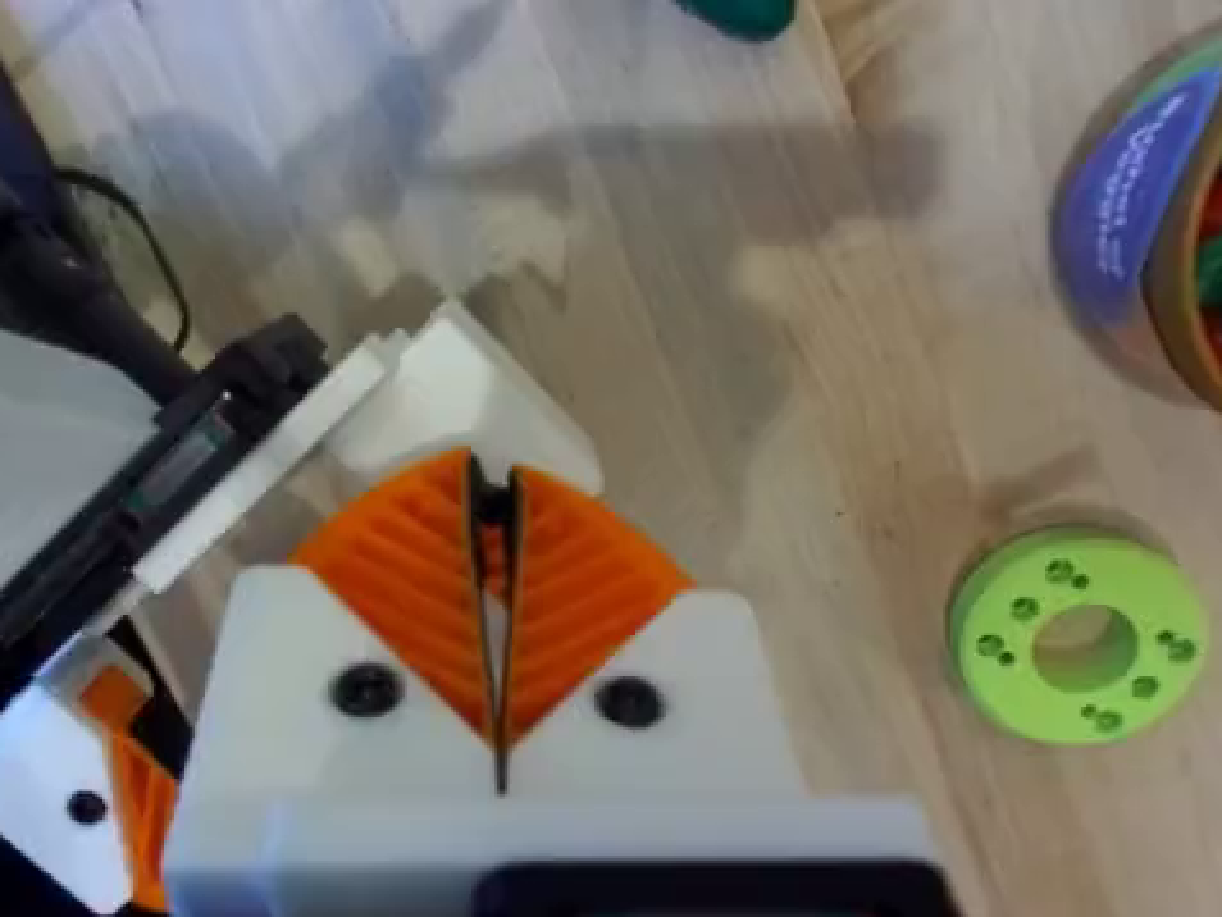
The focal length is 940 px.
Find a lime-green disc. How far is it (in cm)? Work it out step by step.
Location: (1082, 692)
Opposite edges: (1079, 526), (1079, 744)
Apparent size = 744 − 526 = 218 px
Physical size ≈ 8.9 cm
Depth = focal length × physical size / apparent size = 940 × 8.9 / 218 = 38.4 cm
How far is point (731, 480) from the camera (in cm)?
37.8
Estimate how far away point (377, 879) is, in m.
0.102
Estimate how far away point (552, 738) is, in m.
0.127
